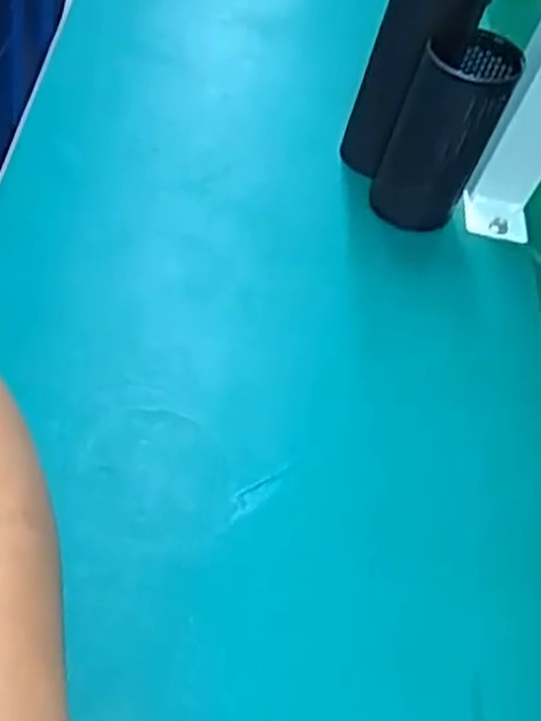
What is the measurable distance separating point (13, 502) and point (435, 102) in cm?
35.7

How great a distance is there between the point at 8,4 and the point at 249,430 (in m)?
0.62

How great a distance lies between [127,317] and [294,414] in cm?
11.3

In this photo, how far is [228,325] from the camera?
479 mm

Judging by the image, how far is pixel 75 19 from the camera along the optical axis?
2.188 feet

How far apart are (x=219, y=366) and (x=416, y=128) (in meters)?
0.20

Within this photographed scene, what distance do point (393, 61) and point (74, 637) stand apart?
0.41 metres

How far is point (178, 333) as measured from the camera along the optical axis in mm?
465

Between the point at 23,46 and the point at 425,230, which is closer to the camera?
the point at 425,230

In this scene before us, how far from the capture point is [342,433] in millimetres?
432

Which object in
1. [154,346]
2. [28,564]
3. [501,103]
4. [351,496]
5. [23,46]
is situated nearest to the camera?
[28,564]

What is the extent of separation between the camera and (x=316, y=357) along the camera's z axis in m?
0.47

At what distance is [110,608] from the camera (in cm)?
33.8

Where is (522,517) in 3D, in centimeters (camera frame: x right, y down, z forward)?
(12.1, 8.0, 41.2)

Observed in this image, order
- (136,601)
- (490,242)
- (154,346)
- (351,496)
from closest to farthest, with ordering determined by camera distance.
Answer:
(136,601) < (351,496) < (154,346) < (490,242)

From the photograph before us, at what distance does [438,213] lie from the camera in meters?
0.57

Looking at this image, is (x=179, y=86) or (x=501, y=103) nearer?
(x=501, y=103)

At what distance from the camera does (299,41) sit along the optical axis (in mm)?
698

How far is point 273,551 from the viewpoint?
1.238ft

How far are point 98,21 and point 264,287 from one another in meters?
0.31

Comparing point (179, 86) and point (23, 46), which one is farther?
point (23, 46)

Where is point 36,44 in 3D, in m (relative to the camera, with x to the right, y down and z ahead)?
(-0.276, -0.362, 0.958)

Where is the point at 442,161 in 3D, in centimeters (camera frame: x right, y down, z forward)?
(10.0, -11.7, 54.1)
